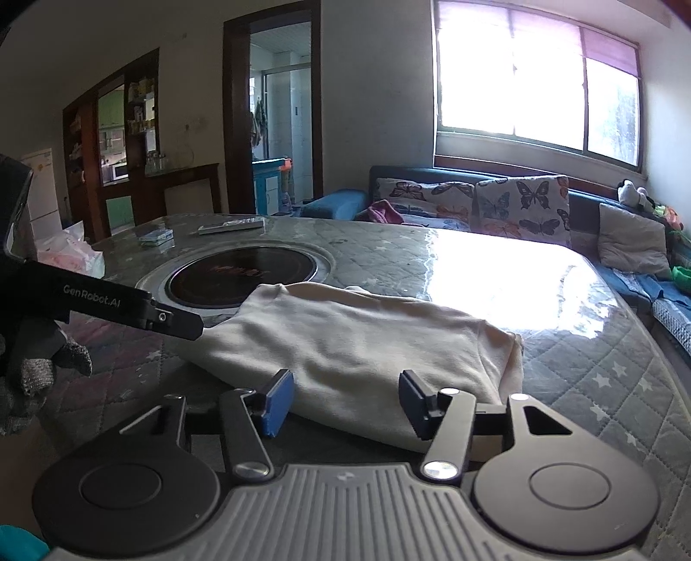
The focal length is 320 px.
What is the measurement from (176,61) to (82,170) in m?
2.30

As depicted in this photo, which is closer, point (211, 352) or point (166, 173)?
point (211, 352)

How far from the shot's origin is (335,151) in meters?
2.11

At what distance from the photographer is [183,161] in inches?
96.65

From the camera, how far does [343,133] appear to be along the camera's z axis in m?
2.04

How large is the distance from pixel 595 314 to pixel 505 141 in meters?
2.51

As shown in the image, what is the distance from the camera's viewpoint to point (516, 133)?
2.26 meters

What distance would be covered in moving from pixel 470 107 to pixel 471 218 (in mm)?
1335

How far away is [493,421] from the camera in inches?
3.15

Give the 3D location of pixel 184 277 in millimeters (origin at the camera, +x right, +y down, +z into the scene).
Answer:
(-259, -32, 472)

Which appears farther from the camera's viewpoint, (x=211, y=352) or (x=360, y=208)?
(x=360, y=208)

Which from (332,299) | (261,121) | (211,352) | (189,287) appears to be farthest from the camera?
(261,121)

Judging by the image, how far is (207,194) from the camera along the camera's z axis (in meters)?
2.49

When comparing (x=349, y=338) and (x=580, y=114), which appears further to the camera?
(x=580, y=114)

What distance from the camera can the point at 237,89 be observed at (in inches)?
84.13

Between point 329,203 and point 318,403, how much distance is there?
150.6 cm

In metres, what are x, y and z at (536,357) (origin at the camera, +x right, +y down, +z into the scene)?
(0.192, 0.061, 0.277)

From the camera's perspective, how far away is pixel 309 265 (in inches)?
19.79

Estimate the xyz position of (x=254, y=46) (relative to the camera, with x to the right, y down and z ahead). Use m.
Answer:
(-1.156, -3.187, 3.034)

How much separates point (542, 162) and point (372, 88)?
61.02 inches

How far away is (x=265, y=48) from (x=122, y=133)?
2466 millimetres

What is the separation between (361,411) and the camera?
208 millimetres

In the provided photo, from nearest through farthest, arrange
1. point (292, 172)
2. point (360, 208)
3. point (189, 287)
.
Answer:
point (189, 287)
point (360, 208)
point (292, 172)
